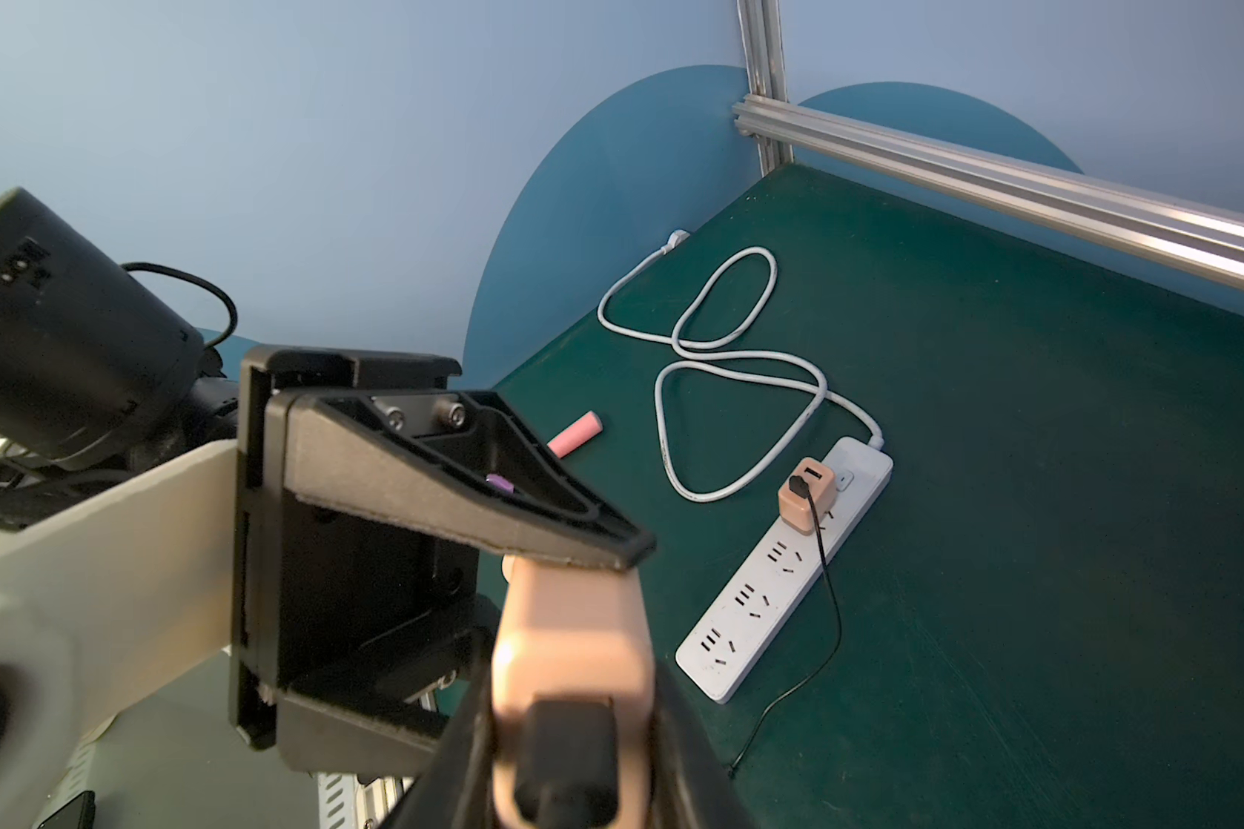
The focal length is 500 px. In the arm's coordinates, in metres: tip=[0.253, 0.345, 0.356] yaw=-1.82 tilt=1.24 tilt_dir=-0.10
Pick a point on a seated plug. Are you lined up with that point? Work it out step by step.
Seated plug: pixel (566, 758)
Going straight down, the gripper lands at: (587, 707)
Error right in the image ≈ 0.006 m (measured parallel to the ground, though from here the point appears left of the landing spot)
Error up in the image ≈ -0.013 m
Image right, in the arm's axes = (cos(yaw), sin(yaw)) = (cos(-1.82), sin(-1.82)) = (-0.247, -0.969)
Image up, in the arm's axes = (-sin(yaw), cos(yaw)) = (0.969, -0.247)
Move = error right × image right + error up × image up = 0.006 × (-0.247, -0.969) + (-0.013) × (0.969, -0.247) = (-0.014, -0.003) m
New position = tip + move = (0.253, 0.345) + (-0.014, -0.003) = (0.239, 0.342) m
Distance to move = √((-0.014)² + (-0.003)²) = 0.014 m
Lined up (within 0.02 m)? 0.014 < 0.02, so yes
